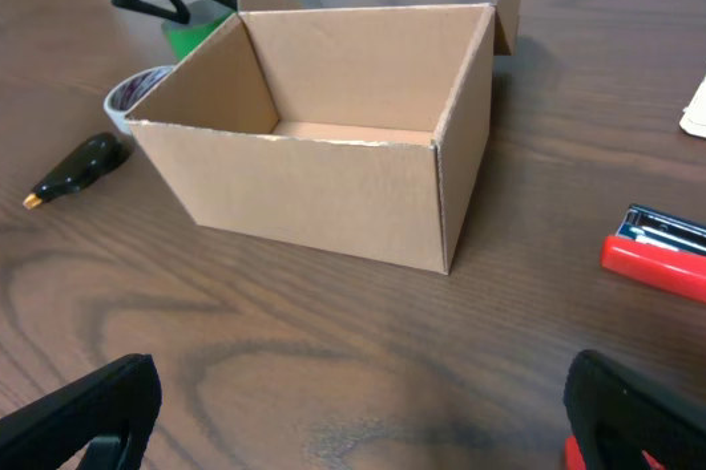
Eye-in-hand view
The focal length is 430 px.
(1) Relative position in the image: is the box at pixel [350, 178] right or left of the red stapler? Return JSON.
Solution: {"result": "left"}
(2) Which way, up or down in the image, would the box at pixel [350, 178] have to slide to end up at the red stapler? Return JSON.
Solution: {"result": "down"}
